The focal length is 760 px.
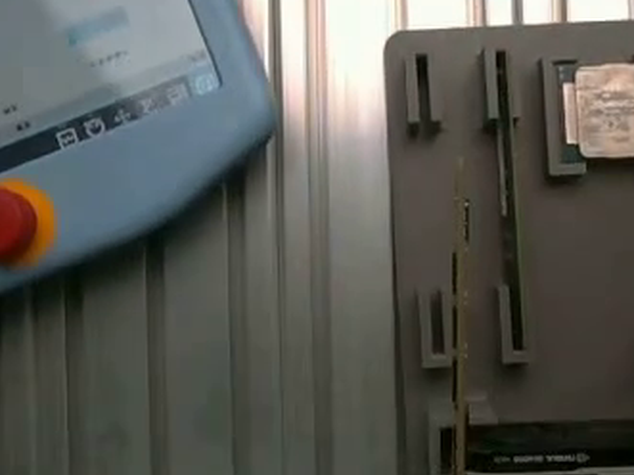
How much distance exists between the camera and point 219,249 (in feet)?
1.22

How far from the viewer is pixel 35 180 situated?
340 millimetres

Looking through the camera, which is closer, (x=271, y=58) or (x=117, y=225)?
(x=117, y=225)

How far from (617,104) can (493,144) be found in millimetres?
60

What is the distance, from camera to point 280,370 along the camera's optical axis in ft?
1.20

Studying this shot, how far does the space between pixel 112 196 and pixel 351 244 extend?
109mm

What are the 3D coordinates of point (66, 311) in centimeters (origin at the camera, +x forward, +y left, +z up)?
(38.0, 11.9, -3.6)

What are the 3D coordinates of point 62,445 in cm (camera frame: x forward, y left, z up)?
(37.7, 12.1, -10.0)

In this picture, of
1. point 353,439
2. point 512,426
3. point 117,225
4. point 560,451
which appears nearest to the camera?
point 560,451

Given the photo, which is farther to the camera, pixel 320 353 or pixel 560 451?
pixel 320 353

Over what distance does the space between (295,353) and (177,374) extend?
0.06 metres

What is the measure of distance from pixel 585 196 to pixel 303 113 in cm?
14.1

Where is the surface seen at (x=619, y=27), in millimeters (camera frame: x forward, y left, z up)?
(352, -146, 102)

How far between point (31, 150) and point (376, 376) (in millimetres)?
184

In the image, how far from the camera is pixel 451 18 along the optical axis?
1.203 feet

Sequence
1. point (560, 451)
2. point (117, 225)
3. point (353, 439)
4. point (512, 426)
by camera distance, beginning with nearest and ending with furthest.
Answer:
point (560, 451) → point (512, 426) → point (117, 225) → point (353, 439)

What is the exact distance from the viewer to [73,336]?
379mm

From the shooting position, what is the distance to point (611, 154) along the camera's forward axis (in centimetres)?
33.5

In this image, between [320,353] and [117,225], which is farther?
[320,353]

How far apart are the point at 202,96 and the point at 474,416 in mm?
183

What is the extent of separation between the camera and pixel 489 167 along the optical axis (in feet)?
1.16

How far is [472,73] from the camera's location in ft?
1.17

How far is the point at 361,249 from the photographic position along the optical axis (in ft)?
1.20
